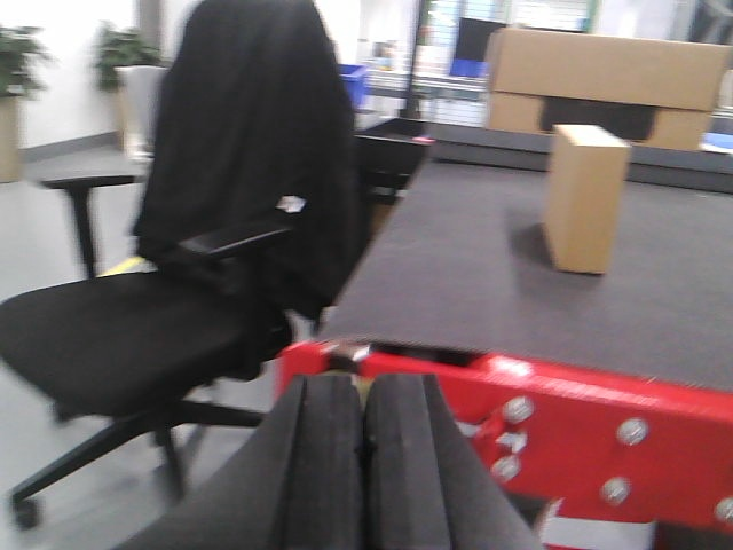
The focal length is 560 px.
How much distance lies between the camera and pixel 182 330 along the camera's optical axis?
120.3cm

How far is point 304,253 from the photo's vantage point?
51.29 inches

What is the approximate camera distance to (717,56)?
3.624 feet

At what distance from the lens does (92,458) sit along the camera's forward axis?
118.2cm

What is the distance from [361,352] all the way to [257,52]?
977 mm

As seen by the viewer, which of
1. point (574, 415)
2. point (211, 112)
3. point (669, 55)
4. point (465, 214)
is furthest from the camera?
point (211, 112)

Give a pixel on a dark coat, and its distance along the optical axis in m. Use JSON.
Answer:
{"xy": [235, 149], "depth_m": 1.278}

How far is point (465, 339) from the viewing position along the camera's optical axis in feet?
1.592

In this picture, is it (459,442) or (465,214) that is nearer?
(459,442)

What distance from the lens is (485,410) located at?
408 millimetres

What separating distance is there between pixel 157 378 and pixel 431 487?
1.095 metres

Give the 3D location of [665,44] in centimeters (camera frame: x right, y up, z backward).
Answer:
(61.7, 40.5, -111.7)

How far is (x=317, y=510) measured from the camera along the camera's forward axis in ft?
0.240

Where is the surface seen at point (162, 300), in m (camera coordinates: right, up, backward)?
(-0.442, -0.117, -1.333)

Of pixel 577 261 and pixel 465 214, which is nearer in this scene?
pixel 577 261

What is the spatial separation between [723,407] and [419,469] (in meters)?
0.412

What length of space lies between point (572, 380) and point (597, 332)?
4.29 inches

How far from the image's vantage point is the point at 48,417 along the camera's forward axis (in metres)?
1.652

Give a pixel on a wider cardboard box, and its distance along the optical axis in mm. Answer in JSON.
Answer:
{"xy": [606, 79], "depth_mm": 1154}
